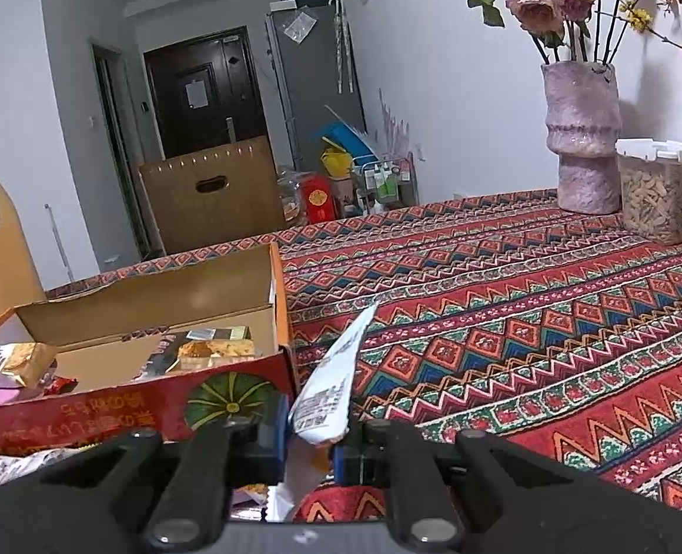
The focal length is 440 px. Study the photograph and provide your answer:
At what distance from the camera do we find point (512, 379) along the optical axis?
0.929 feet

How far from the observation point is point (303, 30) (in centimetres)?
273.4

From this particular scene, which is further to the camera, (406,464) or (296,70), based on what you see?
(296,70)

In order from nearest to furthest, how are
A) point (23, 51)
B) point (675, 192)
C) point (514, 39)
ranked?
point (675, 192) → point (514, 39) → point (23, 51)

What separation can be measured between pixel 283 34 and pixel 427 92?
1622 mm

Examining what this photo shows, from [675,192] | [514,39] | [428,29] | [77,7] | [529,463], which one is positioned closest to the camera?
[529,463]

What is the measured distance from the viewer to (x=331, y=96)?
9.621 ft

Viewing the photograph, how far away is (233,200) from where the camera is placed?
1233 mm

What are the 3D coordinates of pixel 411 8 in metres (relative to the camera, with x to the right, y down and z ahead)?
(0.301, -1.085, 1.516)

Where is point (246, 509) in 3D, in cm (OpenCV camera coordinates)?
(-4.3, 10.9, 18.1)

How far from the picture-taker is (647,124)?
1.835 feet

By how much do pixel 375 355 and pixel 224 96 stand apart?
4.745 meters

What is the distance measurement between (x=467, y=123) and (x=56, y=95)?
250.0 cm

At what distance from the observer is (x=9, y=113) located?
215.3cm

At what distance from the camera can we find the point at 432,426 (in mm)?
254

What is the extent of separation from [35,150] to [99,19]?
1.622m

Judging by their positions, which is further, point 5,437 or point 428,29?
point 428,29

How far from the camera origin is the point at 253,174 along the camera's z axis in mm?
1248

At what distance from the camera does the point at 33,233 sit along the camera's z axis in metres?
2.460

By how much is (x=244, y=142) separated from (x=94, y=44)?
9.242 ft

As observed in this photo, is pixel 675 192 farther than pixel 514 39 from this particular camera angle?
No

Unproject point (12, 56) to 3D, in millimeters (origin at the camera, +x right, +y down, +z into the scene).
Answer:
(-2133, -1520, 2020)

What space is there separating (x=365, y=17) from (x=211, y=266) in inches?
92.38
